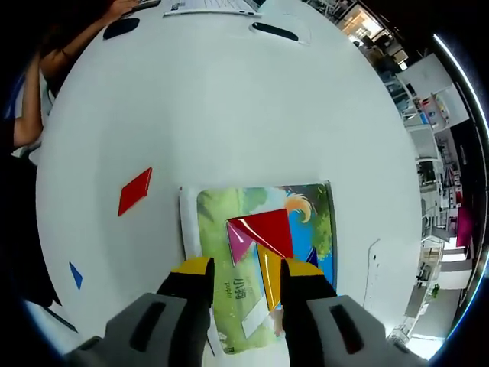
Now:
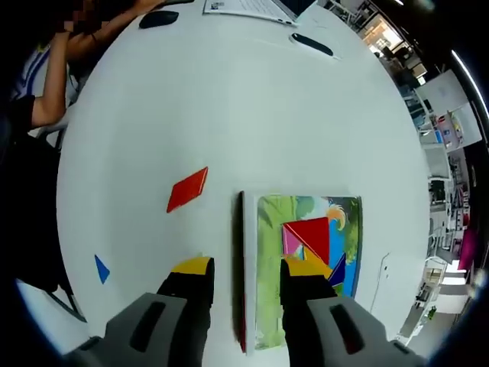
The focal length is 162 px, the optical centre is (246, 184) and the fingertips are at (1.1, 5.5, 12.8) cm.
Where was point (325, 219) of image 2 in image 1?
[282, 211]
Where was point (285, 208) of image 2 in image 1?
[229, 202]
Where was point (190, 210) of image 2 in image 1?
[138, 212]
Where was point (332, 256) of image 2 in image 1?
[298, 252]
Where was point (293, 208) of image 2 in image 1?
[240, 201]
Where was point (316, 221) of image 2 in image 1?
[271, 214]
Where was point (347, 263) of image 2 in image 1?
[319, 258]
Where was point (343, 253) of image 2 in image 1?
[312, 248]
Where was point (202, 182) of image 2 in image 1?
[147, 183]
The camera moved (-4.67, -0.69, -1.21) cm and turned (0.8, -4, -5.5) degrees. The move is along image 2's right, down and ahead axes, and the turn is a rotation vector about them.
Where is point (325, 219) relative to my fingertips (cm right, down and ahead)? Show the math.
Same point in image 1: (282, 211)
Lens distortion: too large to triangulate
Estimated depth ≈ 17.0 cm
Right of the camera ≈ 9.2 cm
Down from the camera ≈ 4.0 cm
From the fingertips = (right, down, depth) - fingertips = (9.2, 4.0, 17.0) - (1.1, 5.5, 12.8) = (8.1, -1.5, 4.2) cm
Between the fingers? no
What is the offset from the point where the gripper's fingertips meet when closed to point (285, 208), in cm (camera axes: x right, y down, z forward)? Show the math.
Same point in image 1: (229, 202)
Lens distortion: small
With the camera's turn undone = (229, 202) rotated by (-0.8, 4, 5.5) degrees = (239, 203)
Parallax in x = 239 - 285 = -46 px
Pixels from centre = 239 - 246 = -7 px
Depth = (focal length * move right - pixels from centre * move ahead) / parallax = (162 * (-4.67) - (-7) * (-1.21)) / (-46) = (-756.54 - 8.47) / (-46) = -765.01 / (-46) = 16.6 cm
Right of the camera = (x - centre x) * depth / focal length = (285 - 246) * 16.6 / 162 = 4.0 cm
Down from the camera = (y - centre y) * depth / focal length = (208 - 184) * 16.6 / 162 = 2.5 cm
From the fingertips = (right, down, depth) - fingertips = (4.0, 2.5, 16.6) - (1.1, 5.5, 12.8) = (2.9, -3.0, 3.8) cm
Between the fingers? no
